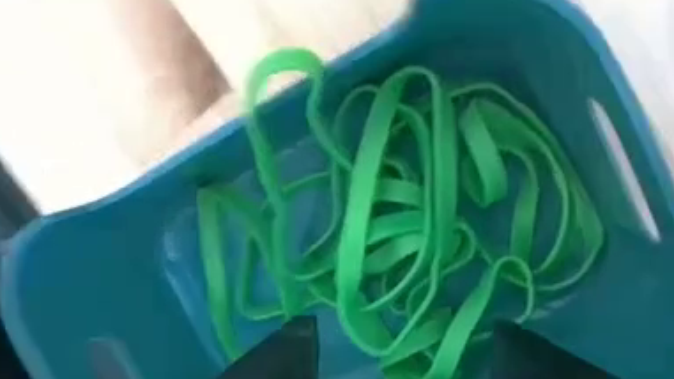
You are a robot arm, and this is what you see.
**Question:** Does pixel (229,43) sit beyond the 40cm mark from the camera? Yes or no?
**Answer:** No

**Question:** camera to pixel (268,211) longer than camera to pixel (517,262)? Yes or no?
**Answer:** Yes

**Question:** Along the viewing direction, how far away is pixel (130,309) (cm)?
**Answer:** 17.8

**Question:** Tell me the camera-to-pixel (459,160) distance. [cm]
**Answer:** 15.7

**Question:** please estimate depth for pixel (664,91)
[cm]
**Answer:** 15.0

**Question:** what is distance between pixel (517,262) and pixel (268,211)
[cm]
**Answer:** 7.6

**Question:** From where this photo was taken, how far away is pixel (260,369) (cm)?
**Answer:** 7.8

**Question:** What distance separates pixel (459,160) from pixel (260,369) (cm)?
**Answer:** 9.6

